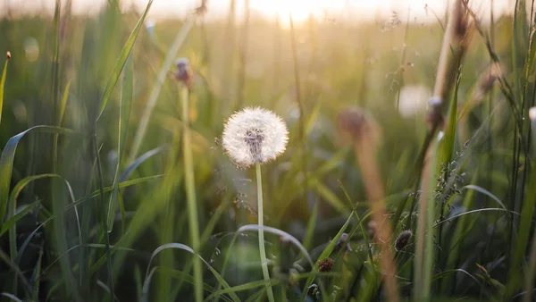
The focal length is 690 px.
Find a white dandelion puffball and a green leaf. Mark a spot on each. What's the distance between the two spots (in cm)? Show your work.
White dandelion puffball: pixel (255, 137), depth ~ 49.4 cm
Green leaf: pixel (121, 138), depth ~ 47.5 cm
Gap across the image ~ 9.1 cm
Depth gap = 49.4 - 47.5 = 1.9 cm
Total distance = sqrt(gap across the image**2 + depth gap**2) = sqrt(9.1**2 + 1.9**2) = 9.3 cm
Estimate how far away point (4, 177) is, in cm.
47.9
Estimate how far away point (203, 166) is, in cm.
70.4
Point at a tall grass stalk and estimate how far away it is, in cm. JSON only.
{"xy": [159, 87], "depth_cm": 58.2}
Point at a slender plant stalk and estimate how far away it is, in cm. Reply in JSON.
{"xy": [299, 108], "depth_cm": 62.1}
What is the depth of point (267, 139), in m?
0.495
